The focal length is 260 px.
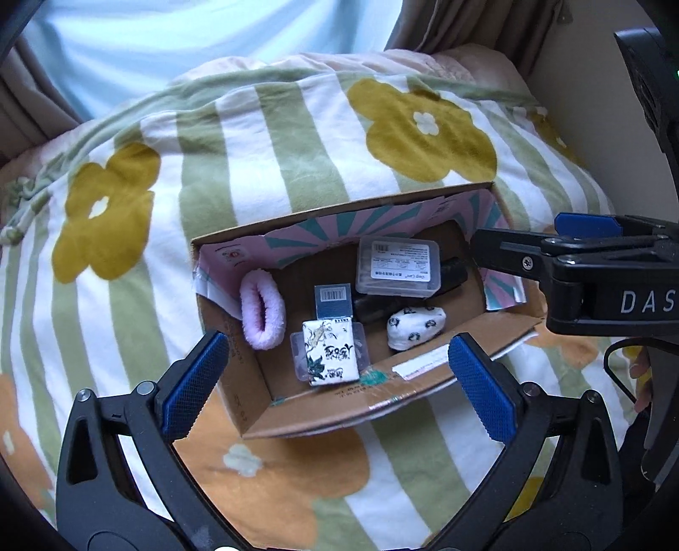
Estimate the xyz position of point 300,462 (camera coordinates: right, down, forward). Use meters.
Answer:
(-0.045, 0.232, 0.230)

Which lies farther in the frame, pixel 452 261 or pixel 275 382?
pixel 452 261

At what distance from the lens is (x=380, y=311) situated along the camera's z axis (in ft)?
0.93

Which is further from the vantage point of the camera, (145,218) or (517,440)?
(145,218)

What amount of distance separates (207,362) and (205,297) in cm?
12.2

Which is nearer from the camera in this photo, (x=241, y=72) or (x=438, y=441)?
(x=438, y=441)

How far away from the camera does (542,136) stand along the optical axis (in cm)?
50.9

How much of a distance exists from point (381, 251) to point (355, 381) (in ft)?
0.45

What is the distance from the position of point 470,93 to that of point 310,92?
39.5cm

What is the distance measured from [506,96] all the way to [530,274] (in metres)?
0.72

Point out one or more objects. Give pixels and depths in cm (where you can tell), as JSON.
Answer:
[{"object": "pink fluffy scrunchie", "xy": [262, 309], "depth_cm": 25.0}, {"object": "clear labelled plastic case", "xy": [399, 266]}, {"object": "printed tissue pack", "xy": [331, 352], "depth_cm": 23.7}, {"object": "open cardboard box", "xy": [339, 409], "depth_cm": 19.2}, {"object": "small blue barcode box", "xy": [333, 300], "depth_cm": 26.8}]

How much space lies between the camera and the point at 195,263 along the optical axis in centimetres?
19.6

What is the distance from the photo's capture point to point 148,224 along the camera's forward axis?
273 mm

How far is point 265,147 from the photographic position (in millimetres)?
358

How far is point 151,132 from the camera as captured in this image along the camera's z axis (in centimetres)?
31.2

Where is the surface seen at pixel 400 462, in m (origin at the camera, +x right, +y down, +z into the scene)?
(0.073, 0.245, 0.239)

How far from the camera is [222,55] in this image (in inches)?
21.27

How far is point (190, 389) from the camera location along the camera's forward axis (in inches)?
2.98
